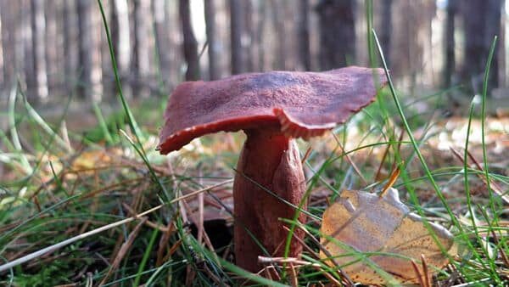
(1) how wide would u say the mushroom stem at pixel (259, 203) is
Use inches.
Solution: 1.0
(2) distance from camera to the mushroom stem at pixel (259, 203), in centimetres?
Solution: 22.7
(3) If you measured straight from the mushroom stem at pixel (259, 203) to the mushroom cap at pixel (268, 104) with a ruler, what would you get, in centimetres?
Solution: 4.2
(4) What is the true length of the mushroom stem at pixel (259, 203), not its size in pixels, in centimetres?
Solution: 4.7
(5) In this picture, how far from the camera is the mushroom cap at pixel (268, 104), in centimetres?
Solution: 19.9
